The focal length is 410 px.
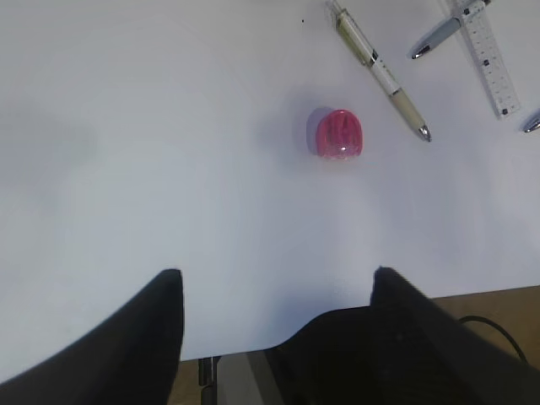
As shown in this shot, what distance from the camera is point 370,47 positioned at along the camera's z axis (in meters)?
0.364

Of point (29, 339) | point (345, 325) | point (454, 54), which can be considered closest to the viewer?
point (29, 339)

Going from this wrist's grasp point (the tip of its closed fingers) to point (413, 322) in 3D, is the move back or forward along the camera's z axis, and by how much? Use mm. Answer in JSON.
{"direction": "back", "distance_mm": 31}

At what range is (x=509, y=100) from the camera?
0.398 meters

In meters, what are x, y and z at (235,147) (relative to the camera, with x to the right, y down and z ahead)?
(-0.029, -0.035, 0.345)

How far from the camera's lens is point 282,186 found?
0.352m

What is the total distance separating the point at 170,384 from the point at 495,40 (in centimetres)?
41.7

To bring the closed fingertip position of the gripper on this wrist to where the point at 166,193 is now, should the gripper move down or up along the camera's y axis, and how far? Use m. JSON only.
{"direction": "up", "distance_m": 0.028}

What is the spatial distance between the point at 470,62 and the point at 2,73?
39.5cm

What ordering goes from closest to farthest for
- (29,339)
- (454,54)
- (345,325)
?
(29,339)
(345,325)
(454,54)

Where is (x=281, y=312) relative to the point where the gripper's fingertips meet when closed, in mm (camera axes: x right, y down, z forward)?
(7, 72, 227)

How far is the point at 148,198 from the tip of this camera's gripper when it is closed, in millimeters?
232

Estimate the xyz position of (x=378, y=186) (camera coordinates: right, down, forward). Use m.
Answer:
(0.096, -0.002, 0.369)

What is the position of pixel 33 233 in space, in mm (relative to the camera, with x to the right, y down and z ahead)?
(-177, 33, 312)

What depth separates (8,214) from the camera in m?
0.309

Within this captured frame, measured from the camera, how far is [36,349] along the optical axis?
1.017 ft

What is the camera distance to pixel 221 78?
0.344 meters

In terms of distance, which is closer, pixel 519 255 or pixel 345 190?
pixel 345 190

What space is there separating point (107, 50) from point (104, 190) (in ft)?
0.359

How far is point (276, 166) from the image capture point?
1.152 ft

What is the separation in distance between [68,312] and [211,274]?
0.357ft

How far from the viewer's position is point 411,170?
376 millimetres

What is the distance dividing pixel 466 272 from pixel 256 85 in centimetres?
25.4

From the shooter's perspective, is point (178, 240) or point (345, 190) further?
point (345, 190)

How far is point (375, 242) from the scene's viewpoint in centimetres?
36.7

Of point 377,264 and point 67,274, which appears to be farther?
point 377,264

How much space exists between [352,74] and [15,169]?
0.281 m
